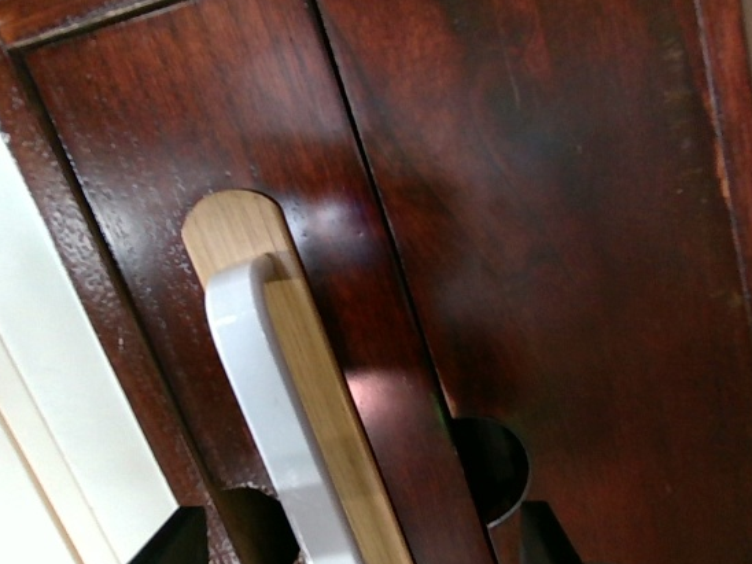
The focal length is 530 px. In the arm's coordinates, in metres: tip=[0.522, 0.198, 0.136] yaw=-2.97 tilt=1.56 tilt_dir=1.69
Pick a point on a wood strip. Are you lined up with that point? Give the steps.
Wood strip: pixel (327, 417)
Going straight down, the gripper lands at: (359, 485)
Error right in the picture: about -0.024 m
Error up in the picture: about 0.000 m
Picture right, in the arm's axes = (cos(yaw), sin(yaw)) = (cos(-2.97), sin(-2.97)) = (-0.985, -0.171)
Picture up, in the arm's axes = (-sin(yaw), cos(yaw)) = (0.171, -0.985)
Move = error right * picture right + error up * picture up = -0.024 * (-0.985, -0.171) + 0.000 * (0.171, -0.985) = (0.024, 0.004) m
New position = tip + move = (0.522, 0.198) + (0.024, 0.004) = (0.546, 0.202) m
Distance to move = sqrt(0.024^2 + 0.004^2) = 0.024 m
Lined up (within 0.02 m)? 0.024 >= 0.02, so no
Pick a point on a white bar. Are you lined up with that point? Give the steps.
White bar: pixel (286, 445)
Going straight down, the gripper lands at: (359, 485)
Error right in the picture: about -0.026 m
Error up in the picture: about 0.024 m
Picture right, in the arm's axes = (cos(yaw), sin(yaw)) = (cos(-2.97), sin(-2.97)) = (-0.985, -0.171)
Picture up, in the arm's axes = (-sin(yaw), cos(yaw)) = (0.171, -0.985)
Move = error right * picture right + error up * picture up = -0.026 * (-0.985, -0.171) + 0.024 * (0.171, -0.985) = (0.030, -0.019) m
New position = tip + move = (0.522, 0.198) + (0.030, -0.019) = (0.552, 0.179) m
Distance to move = sqrt(0.030^2 + (-0.019)^2) = 0.036 m
Lined up (within 0.02 m)? 0.036 >= 0.02, so no
